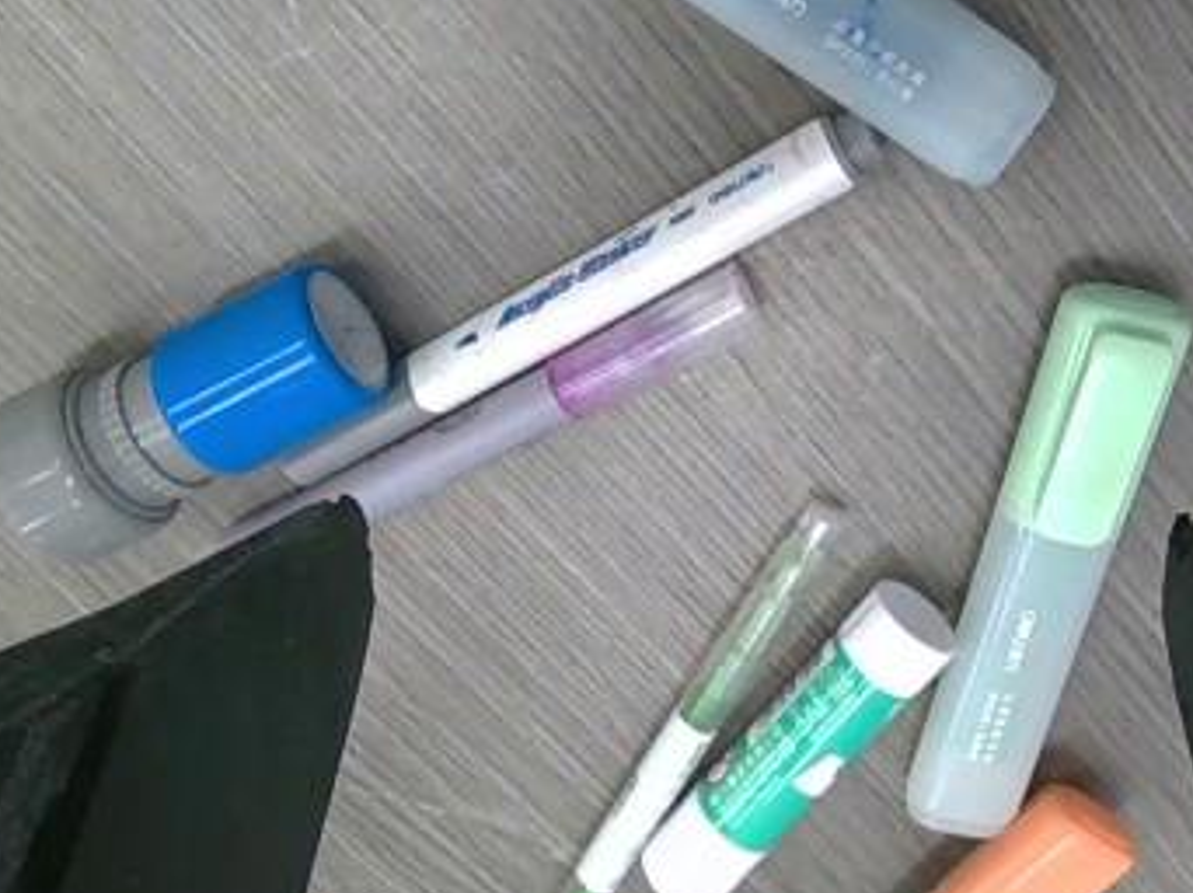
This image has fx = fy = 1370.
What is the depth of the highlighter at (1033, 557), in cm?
25.3
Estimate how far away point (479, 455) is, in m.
0.25
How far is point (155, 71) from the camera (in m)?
0.23
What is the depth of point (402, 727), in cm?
28.3
